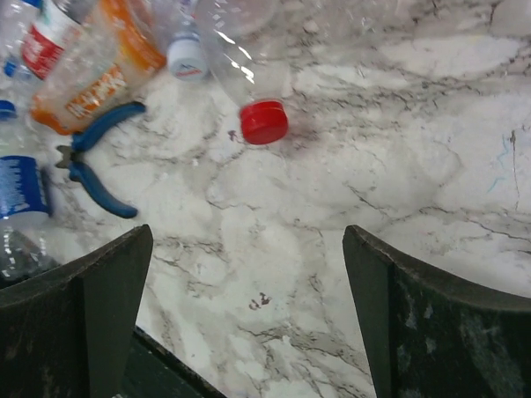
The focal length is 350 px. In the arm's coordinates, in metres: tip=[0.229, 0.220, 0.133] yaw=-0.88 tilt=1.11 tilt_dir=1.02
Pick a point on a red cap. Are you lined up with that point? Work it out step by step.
Red cap: pixel (263, 118)
Going straight down, the gripper lands at: (338, 235)
Error right in the image ≈ -0.028 m
Error up in the image ≈ 0.075 m
Image right, in the arm's axes = (cos(yaw), sin(yaw)) = (cos(-0.88), sin(-0.88)) = (0.637, -0.771)
Image up, in the arm's axes = (-sin(yaw), cos(yaw)) = (0.771, 0.637)
Move = error right * image right + error up * image up = -0.028 * (0.637, -0.771) + 0.075 * (0.771, 0.637) = (0.040, 0.069) m
Target = tip + move = (0.229, 0.220) + (0.040, 0.069) = (0.269, 0.289) m
Distance to move = sqrt(0.040^2 + 0.069^2) = 0.080 m
Lined up (within 0.02 m)? 0.080 >= 0.02, so no
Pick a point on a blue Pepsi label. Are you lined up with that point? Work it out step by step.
Blue Pepsi label: pixel (13, 175)
Going straight down, the gripper lands at: (338, 235)
Error right in the image ≈ -0.376 m
Error up in the image ≈ 0.075 m
Image right, in the arm's axes = (cos(yaw), sin(yaw)) = (cos(-0.88), sin(-0.88)) = (0.637, -0.771)
Image up, in the arm's axes = (-sin(yaw), cos(yaw)) = (0.771, 0.637)
Move = error right * image right + error up * image up = -0.376 * (0.637, -0.771) + 0.075 * (0.771, 0.637) = (-0.182, 0.338) m
Target = tip + move = (0.229, 0.220) + (-0.182, 0.338) = (0.047, 0.558) m
Distance to move = sqrt((-0.182)^2 + 0.338^2) = 0.384 m
Lined up (within 0.02 m)? 0.384 >= 0.02, so no
